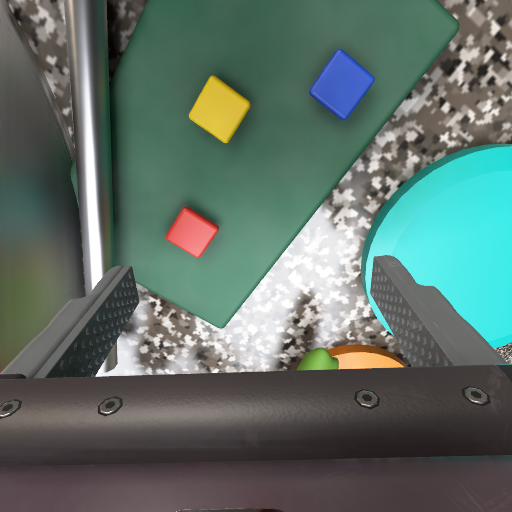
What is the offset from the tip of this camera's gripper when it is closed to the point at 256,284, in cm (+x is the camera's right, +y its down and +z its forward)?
(0.2, 0.6, 4.2)

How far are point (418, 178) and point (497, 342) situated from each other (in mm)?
122

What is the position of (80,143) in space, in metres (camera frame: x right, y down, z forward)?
(-0.080, -0.051, 0.158)

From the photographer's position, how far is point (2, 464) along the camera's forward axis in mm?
60

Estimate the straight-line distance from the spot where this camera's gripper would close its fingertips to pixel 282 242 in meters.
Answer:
0.039

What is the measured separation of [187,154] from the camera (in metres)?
0.174

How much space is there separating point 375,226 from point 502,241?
0.222ft

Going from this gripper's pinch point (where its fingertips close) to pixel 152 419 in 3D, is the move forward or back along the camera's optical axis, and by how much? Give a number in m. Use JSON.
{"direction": "back", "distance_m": 0.098}

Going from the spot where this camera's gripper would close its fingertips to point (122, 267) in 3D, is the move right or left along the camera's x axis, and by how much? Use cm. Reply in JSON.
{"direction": "left", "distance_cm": 5.9}

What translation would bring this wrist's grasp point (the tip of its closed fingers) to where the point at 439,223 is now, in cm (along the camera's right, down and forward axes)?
(9.9, -2.8, 2.0)

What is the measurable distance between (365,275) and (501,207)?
0.077m

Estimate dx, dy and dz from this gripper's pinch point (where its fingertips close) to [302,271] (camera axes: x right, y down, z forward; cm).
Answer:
(3.0, -0.2, 4.8)

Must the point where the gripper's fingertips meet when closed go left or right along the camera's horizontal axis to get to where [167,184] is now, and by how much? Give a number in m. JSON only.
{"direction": "left", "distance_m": 0.045}

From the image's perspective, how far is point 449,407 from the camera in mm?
64

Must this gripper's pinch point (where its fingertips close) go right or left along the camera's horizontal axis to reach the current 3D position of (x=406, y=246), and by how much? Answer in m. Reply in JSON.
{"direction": "right", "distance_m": 0.084}

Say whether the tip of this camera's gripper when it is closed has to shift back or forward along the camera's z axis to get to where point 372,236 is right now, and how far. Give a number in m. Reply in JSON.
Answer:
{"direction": "forward", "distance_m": 0.031}

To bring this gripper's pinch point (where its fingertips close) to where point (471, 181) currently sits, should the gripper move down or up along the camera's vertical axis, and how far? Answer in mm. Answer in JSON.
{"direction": "up", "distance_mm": 49}

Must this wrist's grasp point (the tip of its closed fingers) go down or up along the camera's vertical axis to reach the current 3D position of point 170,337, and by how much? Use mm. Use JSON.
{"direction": "down", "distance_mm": 44}

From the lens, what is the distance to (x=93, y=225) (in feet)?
0.570

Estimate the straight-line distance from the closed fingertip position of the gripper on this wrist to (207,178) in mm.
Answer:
58
